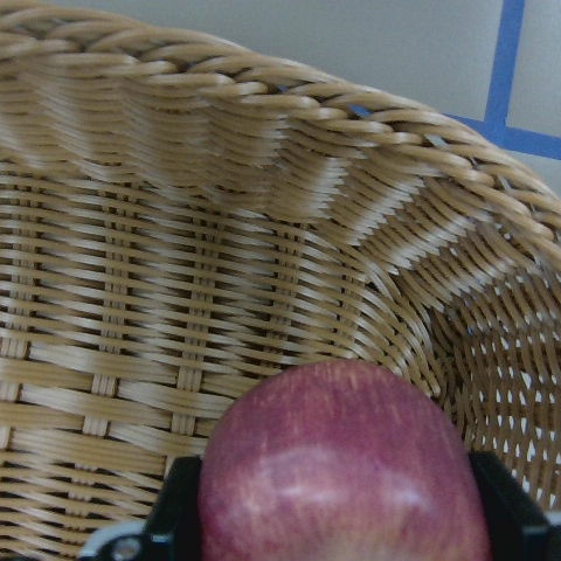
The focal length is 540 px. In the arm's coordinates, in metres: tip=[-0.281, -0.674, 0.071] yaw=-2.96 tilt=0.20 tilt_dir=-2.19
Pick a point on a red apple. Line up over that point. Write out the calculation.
Red apple: at (334, 462)
Spot straight below the gripper: (332, 476)
Gap right in the picture ≈ -0.003 m
Gap up in the picture ≈ 0.010 m
Picture right, in the arm's axes = (cos(yaw), sin(yaw)) = (cos(-2.96), sin(-2.96)) = (-0.984, -0.181)
Picture up, in the arm's axes = (-sin(yaw), cos(yaw)) = (0.181, -0.984)
Move = gap right × picture right + gap up × picture up = -0.003 × (-0.984, -0.181) + 0.010 × (0.181, -0.984) = (0.005, -0.009) m
Target = tip + move = (-0.281, -0.674) + (0.005, -0.009) = (-0.276, -0.683) m
Length of the move = √(0.005² + (-0.009)²) = 0.010 m
Lined up before the move (within 0.02 m)? 0.010 < 0.02, so yes
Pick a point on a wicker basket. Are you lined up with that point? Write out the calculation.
Wicker basket: at (168, 215)
Spot straight below the gripper: (332, 476)
Gap right in the picture ≈ -0.051 m
Gap up in the picture ≈ 0.085 m
Picture right, in the arm's axes = (cos(yaw), sin(yaw)) = (cos(-2.96), sin(-2.96)) = (-0.984, -0.181)
Picture up, in the arm's axes = (-sin(yaw), cos(yaw)) = (0.181, -0.984)
Move = gap right × picture right + gap up × picture up = -0.051 × (-0.984, -0.181) + 0.085 × (0.181, -0.984) = (0.066, -0.074) m
Target = tip + move = (-0.281, -0.674) + (0.066, -0.074) = (-0.215, -0.748) m
Length of the move = √(0.066² + (-0.074)²) = 0.099 m
Lined up (within 0.02 m)? 0.099 ≥ 0.02, so no
